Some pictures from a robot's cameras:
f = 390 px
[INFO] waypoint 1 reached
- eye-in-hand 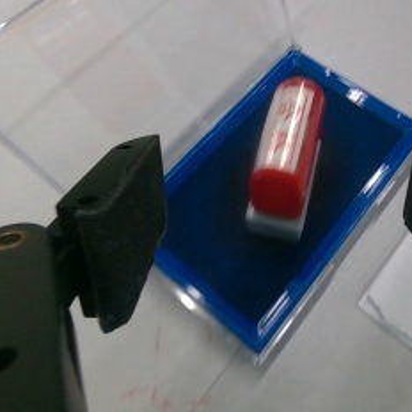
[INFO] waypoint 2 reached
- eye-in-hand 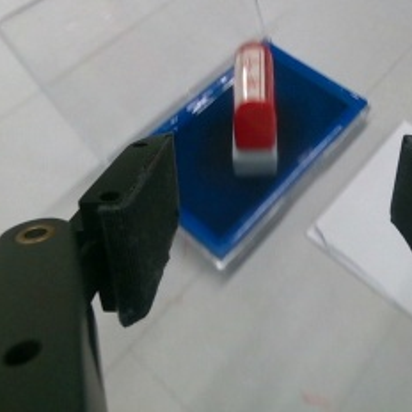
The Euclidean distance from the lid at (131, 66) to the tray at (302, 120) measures 11.2 cm.
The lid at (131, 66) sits 24.1 cm from the camera.
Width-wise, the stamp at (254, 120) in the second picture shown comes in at 2.1 cm.
